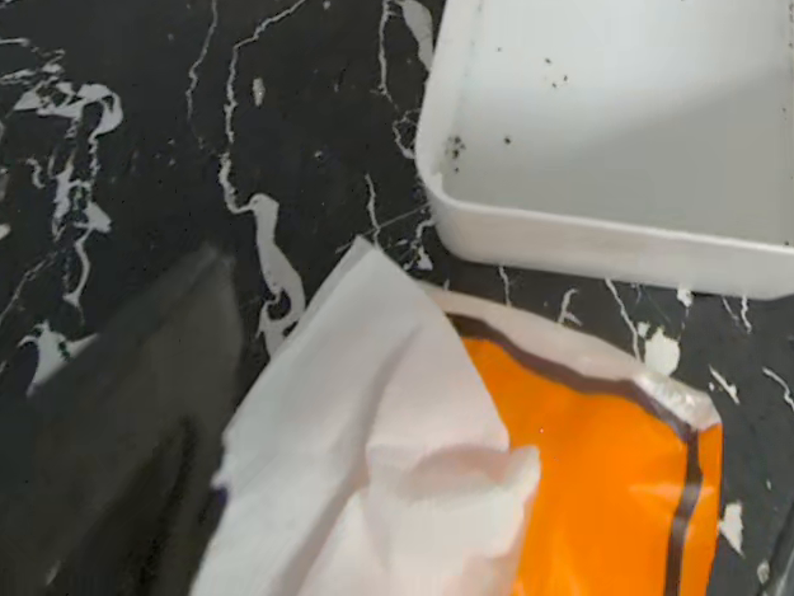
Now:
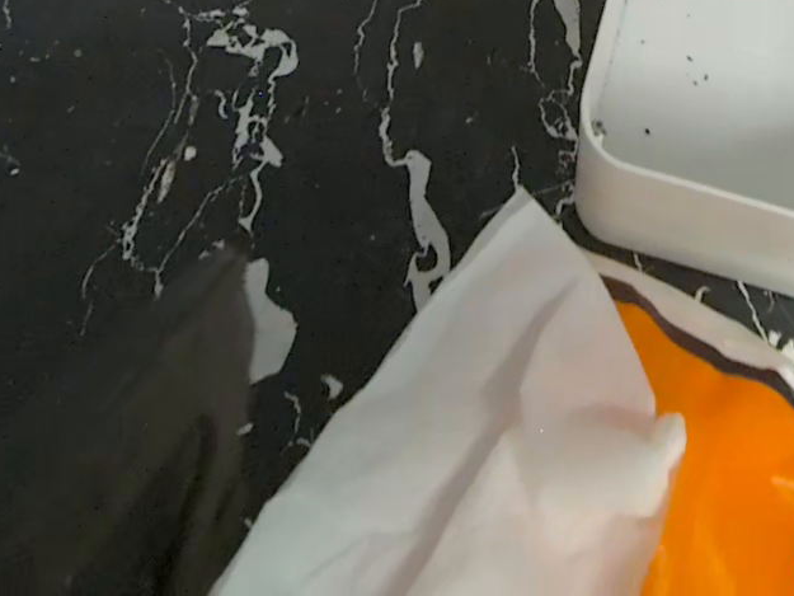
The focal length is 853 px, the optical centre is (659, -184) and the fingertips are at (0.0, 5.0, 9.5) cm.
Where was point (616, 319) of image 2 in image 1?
[465, 357]
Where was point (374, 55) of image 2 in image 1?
[209, 97]
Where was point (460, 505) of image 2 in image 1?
[311, 572]
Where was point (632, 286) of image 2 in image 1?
[481, 319]
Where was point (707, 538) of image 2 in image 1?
[564, 558]
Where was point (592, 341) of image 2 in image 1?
[440, 386]
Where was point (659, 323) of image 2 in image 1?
[511, 352]
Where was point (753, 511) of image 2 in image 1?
[611, 522]
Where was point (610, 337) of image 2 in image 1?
[459, 378]
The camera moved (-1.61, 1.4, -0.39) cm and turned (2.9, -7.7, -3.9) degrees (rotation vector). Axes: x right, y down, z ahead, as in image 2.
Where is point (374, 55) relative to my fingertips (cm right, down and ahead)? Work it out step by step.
Match in image 1: (209, 97)
Lens distortion: small
Corrected for the turn = (209, 97) rotated by (-2.9, 7.7, 3.9) degrees = (322, 101)
Disparity in x = 322 - 374 = -52 px
Pixels from centre = 322 - 659 = -337 px
Depth = (focal length * move right - pixels from centre * move ahead) / disparity = (853 * (-1.61) - (-337) * (-0.39)) / (-52) = (-1373.33 - 131.43) / (-52) = -1504.76 / (-52) = 28.9 cm
Right of the camera: about -9.6 cm
Down from the camera: about 7.6 cm
From the fingertips = (right, down, depth) - fingertips = (-9.6, 7.6, 28.9) - (0.0, 5.0, 9.5) = (-9.6, 2.6, 19.4) cm
Between the fingers? no
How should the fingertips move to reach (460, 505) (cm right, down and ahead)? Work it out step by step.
Match in image 1: (311, 572)
Lens distortion: small
Corrected for the turn = (311, 572) rotated by (-2.9, 7.7, 3.9) degrees = (375, 590)
Disparity in x = 375 - 460 = -85 px
Pixels from centre = 375 - 659 = -284 px
Depth = (focal length * move right - pixels from centre * move ahead) / disparity = (853 * (-1.61) - (-284) * (-0.39)) / (-85) = (-1373.33 - 110.76) / (-85) = -1484.09 / (-85) = 17.5 cm
Right of the camera: about -4.1 cm
Down from the camera: about 13.3 cm
From the fingertips = (right, down, depth) - fingertips = (-4.1, 13.3, 17.5) - (0.0, 5.0, 9.5) = (-4.1, 8.3, 8.0) cm
Between the fingers? no
